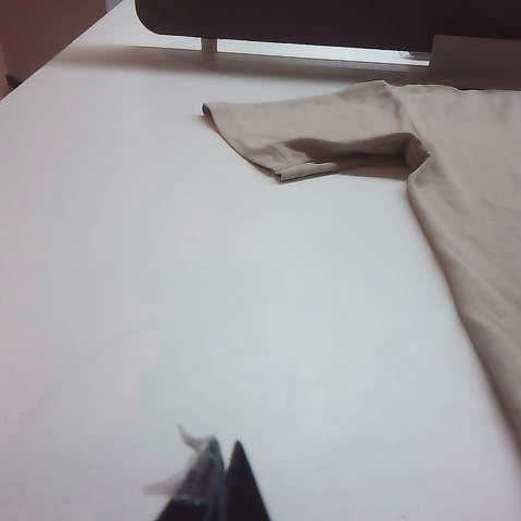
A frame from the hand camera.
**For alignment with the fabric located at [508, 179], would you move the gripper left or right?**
Right.

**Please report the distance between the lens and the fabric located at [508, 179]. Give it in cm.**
Approx. 44.8 centimetres.

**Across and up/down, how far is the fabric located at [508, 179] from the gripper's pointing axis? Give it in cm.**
22.1 centimetres right, 7.3 centimetres down.

